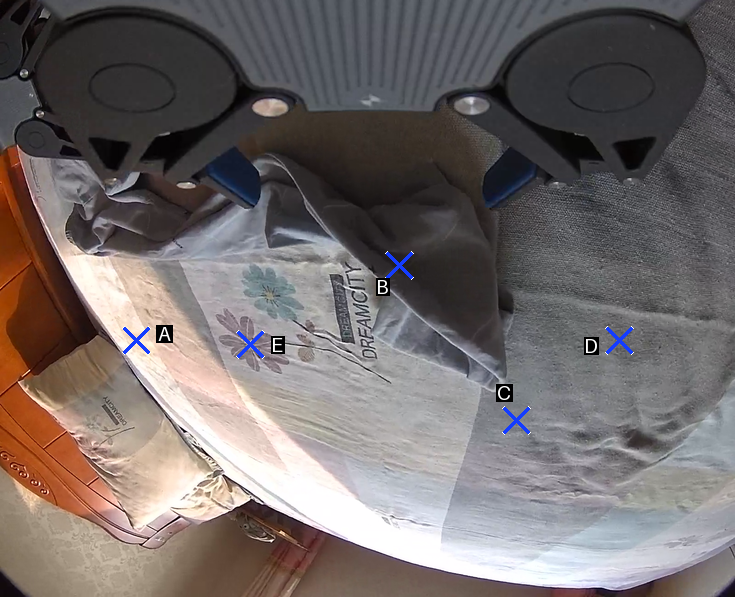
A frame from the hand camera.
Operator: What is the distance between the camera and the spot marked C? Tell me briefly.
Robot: Close to 276 mm.
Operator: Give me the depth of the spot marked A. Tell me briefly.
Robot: Estimated at 612 mm.
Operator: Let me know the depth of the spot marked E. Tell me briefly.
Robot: Somewhere near 391 mm.
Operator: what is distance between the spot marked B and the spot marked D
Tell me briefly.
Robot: Just about 164 mm.
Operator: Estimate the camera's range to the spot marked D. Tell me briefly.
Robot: Estimated at 188 mm.
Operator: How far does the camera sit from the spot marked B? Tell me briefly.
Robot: It's 176 mm away.
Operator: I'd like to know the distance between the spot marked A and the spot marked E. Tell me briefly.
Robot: It comes to 428 mm.
